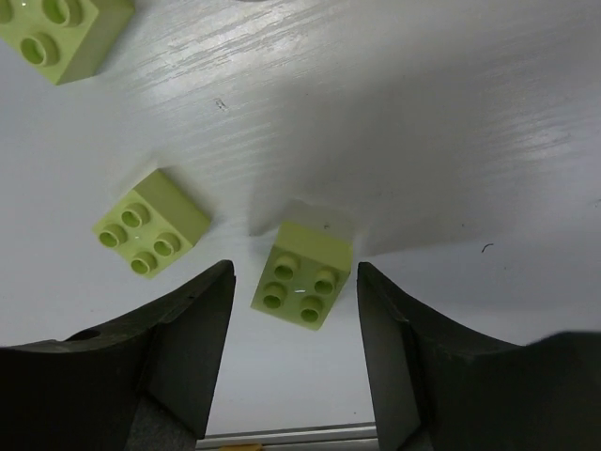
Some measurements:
Q: I need the width of the lime green lego. Use mm.
A: 31 mm
